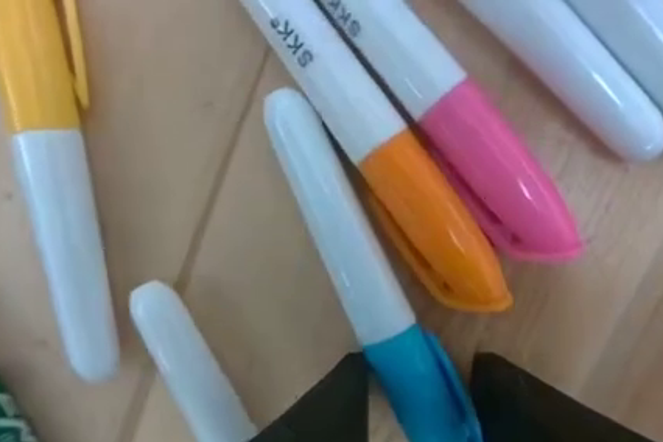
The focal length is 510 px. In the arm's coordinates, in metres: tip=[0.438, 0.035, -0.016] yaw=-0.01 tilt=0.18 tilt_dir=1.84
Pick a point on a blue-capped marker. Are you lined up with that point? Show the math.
Blue-capped marker: at (371, 330)
Going straight down, the gripper lands at: (421, 367)
Gap right in the picture ≈ -0.010 m
Gap up in the picture ≈ 0.012 m
Picture right, in the arm's axes = (cos(yaw), sin(yaw)) = (cos(-0.01), sin(-0.01)) = (1.000, -0.010)
Picture up, in the arm's axes = (-sin(yaw), cos(yaw)) = (0.010, 1.000)
Move = gap right × picture right + gap up × picture up = -0.010 × (1.000, -0.010) + 0.012 × (0.010, 1.000) = (-0.010, 0.012) m
Target = tip + move = (0.438, 0.035) + (-0.010, 0.012) = (0.428, 0.047) m
Distance to move = √((-0.010)² + 0.012²) = 0.016 m
Lined up (within 0.02 m)? 0.016 < 0.02, so yes
